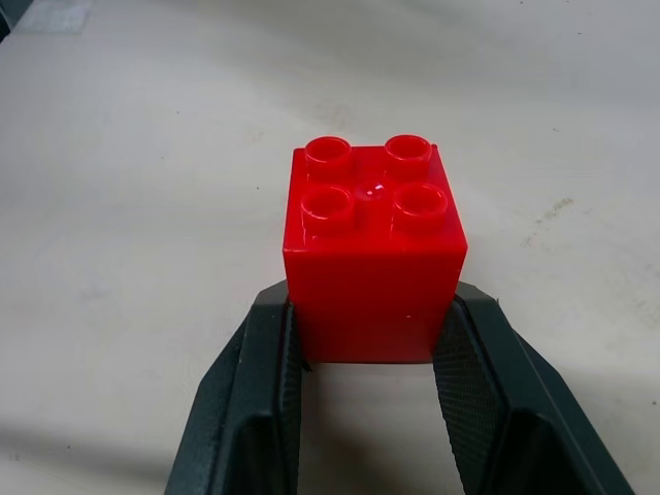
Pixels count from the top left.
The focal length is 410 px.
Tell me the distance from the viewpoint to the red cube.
Around 69 millimetres.

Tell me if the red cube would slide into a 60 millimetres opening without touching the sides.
Yep.

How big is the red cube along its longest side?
Around 47 millimetres.

